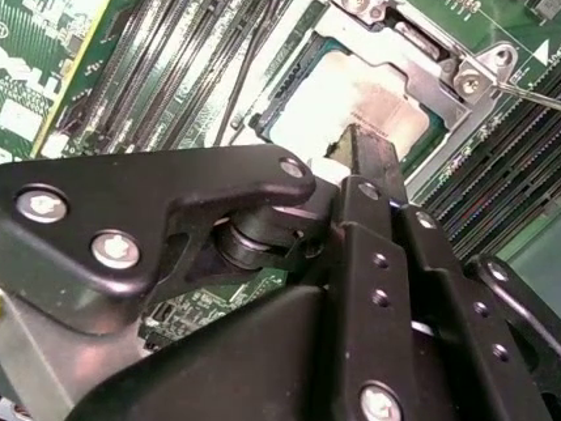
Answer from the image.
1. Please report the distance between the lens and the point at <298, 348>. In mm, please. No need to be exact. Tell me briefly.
Close to 79 mm.
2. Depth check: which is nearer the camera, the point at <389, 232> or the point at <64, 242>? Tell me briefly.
The point at <64, 242> is closer to the camera.
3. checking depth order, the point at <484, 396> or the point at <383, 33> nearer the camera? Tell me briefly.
The closer one is the point at <484, 396>.
